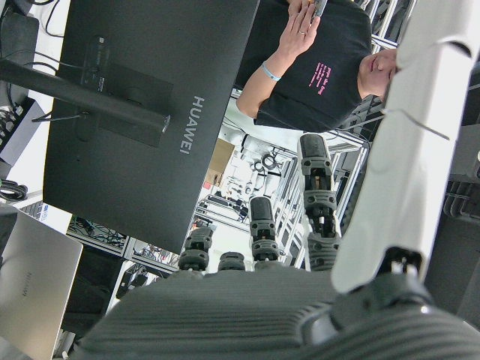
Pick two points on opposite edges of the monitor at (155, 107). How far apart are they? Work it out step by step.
True span ≈ 25.5 cm
Edge pixels: (70, 81), (220, 127)
Span in pixels = √((220 - 70)² + (127 - 81)²) = 157 px
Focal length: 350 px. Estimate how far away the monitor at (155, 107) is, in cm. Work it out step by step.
Distance from the camera = focal length · true span / span in pixels = 350 · 25.5 / 157 = 56.8 cm
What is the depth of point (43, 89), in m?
0.548
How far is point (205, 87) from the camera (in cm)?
60.6
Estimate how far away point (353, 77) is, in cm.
119.7
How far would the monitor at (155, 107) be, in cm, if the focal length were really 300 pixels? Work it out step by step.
Distance from the camera = focal length · true span / span in pixels = 300 · 25.5 / 157 = 48.7 cm
